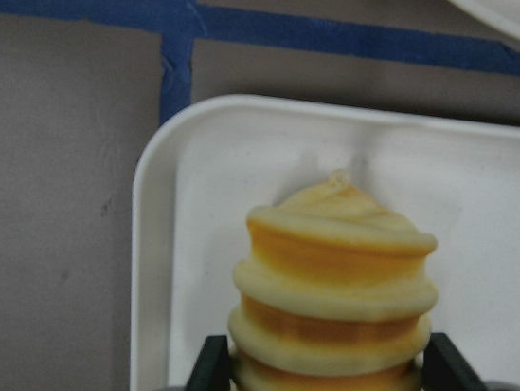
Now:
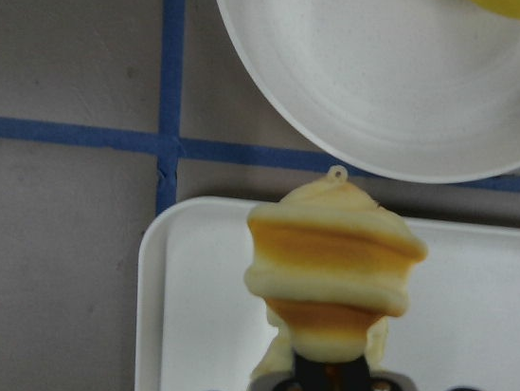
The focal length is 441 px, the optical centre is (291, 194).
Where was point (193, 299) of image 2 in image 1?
[215, 261]
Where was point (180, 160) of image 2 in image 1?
[197, 42]
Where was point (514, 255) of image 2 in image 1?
out of view
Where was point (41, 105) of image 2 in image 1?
out of view
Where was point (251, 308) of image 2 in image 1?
hidden
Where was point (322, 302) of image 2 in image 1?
moved
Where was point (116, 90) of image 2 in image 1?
out of view
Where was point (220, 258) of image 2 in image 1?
[256, 200]
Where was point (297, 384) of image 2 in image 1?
on the gripper
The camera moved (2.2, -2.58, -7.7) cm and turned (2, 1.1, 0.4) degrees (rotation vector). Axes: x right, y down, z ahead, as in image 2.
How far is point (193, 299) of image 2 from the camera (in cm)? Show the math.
In image 1: (215, 261)
Lens distortion: small
With the camera's turn undone = (215, 261) rotated by (-2, -1.1, -0.4) degrees = (206, 278)
Disparity in y = 278 − 299 = -21 px
Pixels from centre = 278 − 194 = 84 px
Depth = (focal length × move down − pixels from centre × move ahead) ÷ disparity = (441 × (-2.58) − 84 × (-7.7)) ÷ (-21) = (-1137.78 − (-646.8)) ÷ (-21) = -490.98 ÷ (-21) = 23.4 cm
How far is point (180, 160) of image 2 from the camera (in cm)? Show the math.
In image 1: (197, 42)
Lens distortion: small
With the camera's turn undone = (197, 42) rotated by (-2, -1.1, -0.4) degrees = (188, 59)
Disparity in y = 59 − 160 = -101 px
Pixels from centre = 59 − 194 = -135 px
Depth = (focal length × move down − pixels from centre × move ahead) ÷ disparity = (441 × (-2.58) − (-135) × (-7.7)) ÷ (-101) = (-1137.78 − 1039.5) ÷ (-101) = -2177.28 ÷ (-101) = 21.6 cm
